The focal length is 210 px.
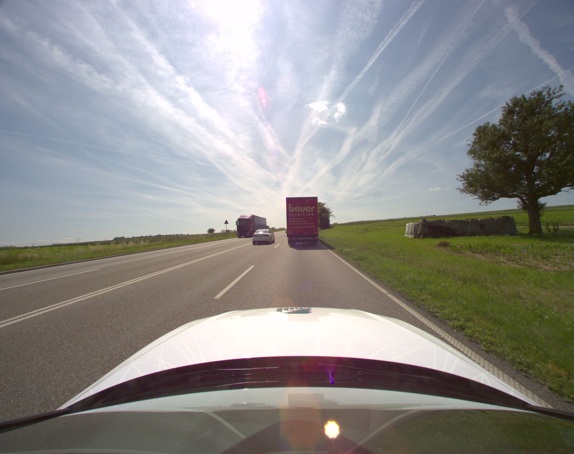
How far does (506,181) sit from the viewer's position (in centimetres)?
2002

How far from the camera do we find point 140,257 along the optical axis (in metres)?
12.5

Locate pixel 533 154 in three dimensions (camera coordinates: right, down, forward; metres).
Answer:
(18.97, -5.46, 16.80)

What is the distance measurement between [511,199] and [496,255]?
36.2ft

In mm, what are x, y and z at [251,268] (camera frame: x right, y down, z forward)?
(-1503, 1590, 8087)

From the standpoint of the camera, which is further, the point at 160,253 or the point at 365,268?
the point at 160,253

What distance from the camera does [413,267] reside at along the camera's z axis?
24.2ft

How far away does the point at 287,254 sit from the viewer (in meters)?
12.0

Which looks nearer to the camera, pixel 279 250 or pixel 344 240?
pixel 279 250

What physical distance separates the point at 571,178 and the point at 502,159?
5.12 meters

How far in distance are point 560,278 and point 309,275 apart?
6.35 meters

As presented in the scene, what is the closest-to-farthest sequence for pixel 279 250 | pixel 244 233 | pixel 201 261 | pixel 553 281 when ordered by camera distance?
pixel 553 281, pixel 201 261, pixel 279 250, pixel 244 233

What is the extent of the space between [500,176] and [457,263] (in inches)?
611

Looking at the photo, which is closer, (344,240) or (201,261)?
(201,261)

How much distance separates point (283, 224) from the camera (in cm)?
1754

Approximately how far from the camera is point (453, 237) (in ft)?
60.7

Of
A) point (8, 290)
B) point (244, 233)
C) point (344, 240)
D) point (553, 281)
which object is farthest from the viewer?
point (244, 233)

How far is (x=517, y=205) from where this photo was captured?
62.6ft

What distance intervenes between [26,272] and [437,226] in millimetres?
26900

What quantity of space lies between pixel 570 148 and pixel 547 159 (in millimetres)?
1666

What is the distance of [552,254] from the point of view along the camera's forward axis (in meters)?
10.3

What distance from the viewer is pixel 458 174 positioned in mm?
21466

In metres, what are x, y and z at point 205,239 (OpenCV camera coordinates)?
(-11.40, 1.87, 28.67)
